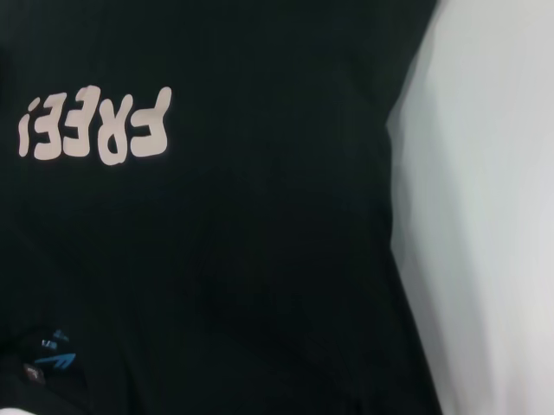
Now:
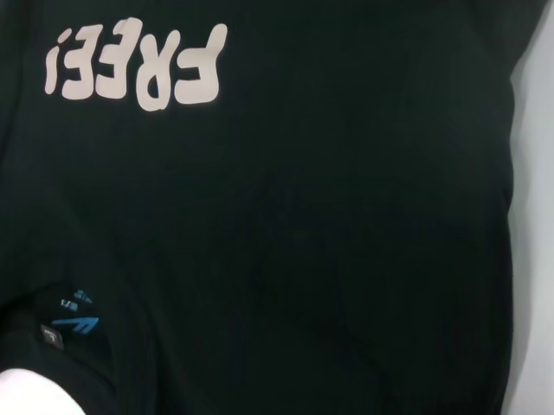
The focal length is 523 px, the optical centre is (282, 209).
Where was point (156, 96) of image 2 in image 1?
[115, 151]
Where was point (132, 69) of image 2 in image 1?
[94, 130]
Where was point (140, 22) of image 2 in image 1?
[98, 89]
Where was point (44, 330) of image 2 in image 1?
[27, 369]
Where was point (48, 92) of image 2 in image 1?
[21, 154]
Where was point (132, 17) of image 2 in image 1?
[91, 85]
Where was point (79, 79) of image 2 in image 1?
[48, 141]
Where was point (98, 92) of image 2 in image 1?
[65, 152]
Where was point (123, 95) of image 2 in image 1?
[87, 153]
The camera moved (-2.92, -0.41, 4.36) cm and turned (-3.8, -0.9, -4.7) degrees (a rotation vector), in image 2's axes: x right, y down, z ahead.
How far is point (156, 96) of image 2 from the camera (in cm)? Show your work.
In image 1: (115, 151)
Lens distortion: small
With the camera's turn undone = (115, 151) rotated by (3.8, 0.9, 4.7) degrees = (129, 103)
Disparity in x = 129 - 156 = -27 px
Pixels from centre = 129 - 282 = -153 px
Depth = (focal length * move right - pixels from centre * move ahead) / disparity = (523 * (-2.92) - (-153) * 4.36) / (-27) = (-1527.16 - (-667.08)) / (-27) = -860.08 / (-27) = 31.9 cm
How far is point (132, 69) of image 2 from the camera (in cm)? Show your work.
In image 1: (94, 130)
Lens distortion: small
With the camera's turn undone = (94, 130) rotated by (3.8, 0.9, 4.7) degrees = (109, 80)
Disparity in x = 109 - 132 = -23 px
Pixels from centre = 109 - 282 = -173 px
Depth = (focal length * move right - pixels from centre * move ahead) / disparity = (523 * (-2.92) - (-173) * 4.36) / (-23) = (-1527.16 - (-754.28)) / (-23) = -772.88 / (-23) = 33.6 cm
